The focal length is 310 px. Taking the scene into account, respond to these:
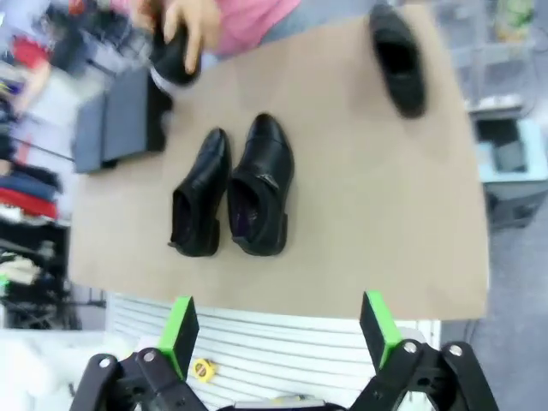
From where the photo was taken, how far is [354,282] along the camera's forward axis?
466 millimetres

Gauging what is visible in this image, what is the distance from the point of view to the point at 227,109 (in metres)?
0.677

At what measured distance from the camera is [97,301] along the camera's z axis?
2176 mm

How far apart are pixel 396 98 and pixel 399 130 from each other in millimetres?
66

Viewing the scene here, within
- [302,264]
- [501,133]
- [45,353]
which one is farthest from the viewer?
[501,133]

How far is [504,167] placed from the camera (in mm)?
731

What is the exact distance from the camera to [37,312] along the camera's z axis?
2541 millimetres

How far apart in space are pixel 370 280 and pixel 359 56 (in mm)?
415

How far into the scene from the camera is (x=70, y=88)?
2.790 meters

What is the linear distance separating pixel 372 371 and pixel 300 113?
20.65 inches

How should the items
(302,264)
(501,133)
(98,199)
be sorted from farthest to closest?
(98,199), (501,133), (302,264)

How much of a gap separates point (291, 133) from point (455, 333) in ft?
3.722

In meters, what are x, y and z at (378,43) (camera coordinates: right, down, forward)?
(0.170, -0.274, 0.436)

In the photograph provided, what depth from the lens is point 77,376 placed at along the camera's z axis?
69.8cm

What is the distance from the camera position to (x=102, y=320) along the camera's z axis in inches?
89.17

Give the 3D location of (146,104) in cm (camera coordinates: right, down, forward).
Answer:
(-31.9, -26.9, 70.9)

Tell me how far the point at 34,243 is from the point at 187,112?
146.0cm

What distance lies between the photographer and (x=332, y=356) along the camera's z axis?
585 millimetres

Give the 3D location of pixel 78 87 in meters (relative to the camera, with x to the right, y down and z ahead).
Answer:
(-2.215, -1.409, 2.850)

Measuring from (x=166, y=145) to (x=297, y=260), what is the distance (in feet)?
1.543

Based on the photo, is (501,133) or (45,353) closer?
(45,353)

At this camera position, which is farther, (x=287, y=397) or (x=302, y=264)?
(x=287, y=397)

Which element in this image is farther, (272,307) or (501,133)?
(501,133)
